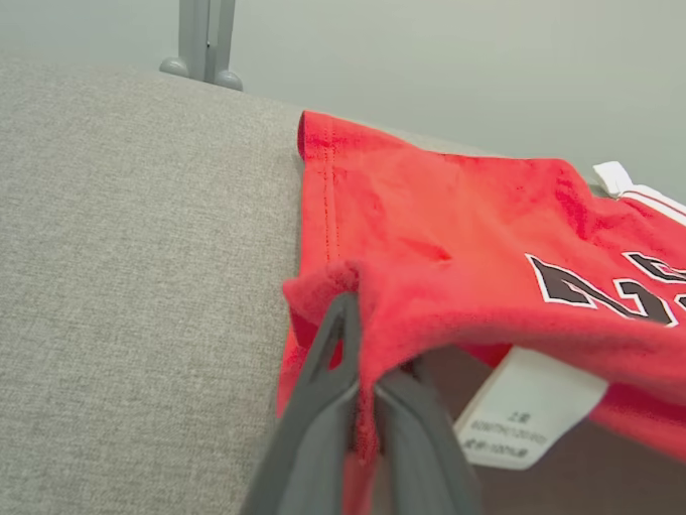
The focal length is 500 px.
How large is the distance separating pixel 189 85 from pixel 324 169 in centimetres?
15.0

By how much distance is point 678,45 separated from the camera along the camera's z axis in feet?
2.066

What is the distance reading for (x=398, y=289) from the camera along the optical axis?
97 mm

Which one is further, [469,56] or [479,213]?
[469,56]

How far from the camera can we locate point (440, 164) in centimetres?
31.5

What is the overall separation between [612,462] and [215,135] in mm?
273

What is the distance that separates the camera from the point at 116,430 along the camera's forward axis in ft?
0.517

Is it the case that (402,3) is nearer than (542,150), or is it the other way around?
(402,3)

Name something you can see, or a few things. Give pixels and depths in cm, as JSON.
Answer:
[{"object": "grey post", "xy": [208, 5], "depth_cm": 60.5}]

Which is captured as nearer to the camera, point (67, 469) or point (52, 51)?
point (67, 469)

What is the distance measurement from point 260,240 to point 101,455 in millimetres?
118

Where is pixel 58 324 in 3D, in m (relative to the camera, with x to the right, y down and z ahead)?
(-0.105, 0.025, 0.180)

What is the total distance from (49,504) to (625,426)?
0.158 m

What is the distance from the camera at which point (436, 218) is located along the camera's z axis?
0.264 metres

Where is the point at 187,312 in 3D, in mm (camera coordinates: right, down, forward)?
(-62, 22, 196)

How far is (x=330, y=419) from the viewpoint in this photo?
7.1 centimetres

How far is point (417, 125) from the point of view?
71.0cm

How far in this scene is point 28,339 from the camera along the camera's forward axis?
0.173 m
